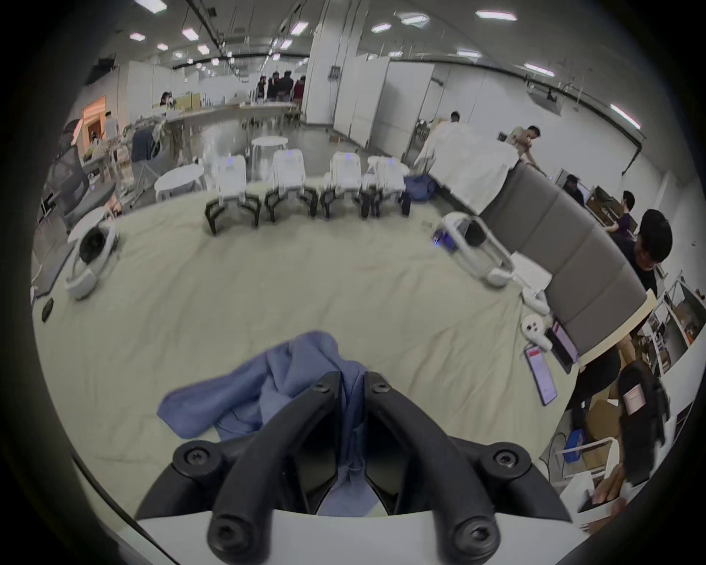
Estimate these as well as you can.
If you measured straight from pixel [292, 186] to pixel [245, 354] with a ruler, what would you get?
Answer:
Pixel [245, 354] lies at a distance from pixel [292, 186] of about 44.1 cm.
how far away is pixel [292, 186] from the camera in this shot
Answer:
The depth at pixel [292, 186] is 51.7 cm.
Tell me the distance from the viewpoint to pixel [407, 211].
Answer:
In this image, the depth of pixel [407, 211] is roughly 71.4 cm.
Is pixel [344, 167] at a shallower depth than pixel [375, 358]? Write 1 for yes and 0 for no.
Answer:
0
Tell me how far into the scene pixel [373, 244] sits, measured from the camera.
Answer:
In this image, the depth of pixel [373, 244] is roughly 55.7 cm.
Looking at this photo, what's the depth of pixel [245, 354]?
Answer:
Pixel [245, 354] appears at a camera distance of 29.6 cm.
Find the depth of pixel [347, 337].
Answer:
The range from the camera to pixel [347, 337] is 35.8 cm.
